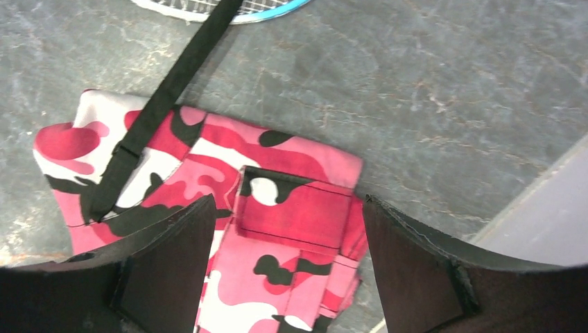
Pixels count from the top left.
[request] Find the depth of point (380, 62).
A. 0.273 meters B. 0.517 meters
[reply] A
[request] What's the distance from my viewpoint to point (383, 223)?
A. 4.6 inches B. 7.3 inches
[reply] A
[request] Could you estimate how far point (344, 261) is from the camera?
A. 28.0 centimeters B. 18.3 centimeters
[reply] A
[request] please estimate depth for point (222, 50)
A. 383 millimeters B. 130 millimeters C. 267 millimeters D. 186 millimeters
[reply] C
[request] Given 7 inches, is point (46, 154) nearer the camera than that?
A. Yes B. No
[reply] B
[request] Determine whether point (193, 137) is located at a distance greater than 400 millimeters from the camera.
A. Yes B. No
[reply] B
